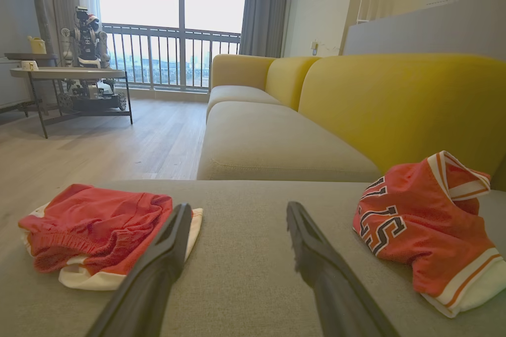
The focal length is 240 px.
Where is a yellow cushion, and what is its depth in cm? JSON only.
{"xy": [412, 105], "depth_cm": 70.1}
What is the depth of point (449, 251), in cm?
25.9
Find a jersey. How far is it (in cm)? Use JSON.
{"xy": [418, 223], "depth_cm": 28.5}
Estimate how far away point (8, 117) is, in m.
2.198
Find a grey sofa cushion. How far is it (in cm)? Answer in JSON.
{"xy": [267, 144], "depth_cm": 79.8}
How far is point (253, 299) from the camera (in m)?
0.248
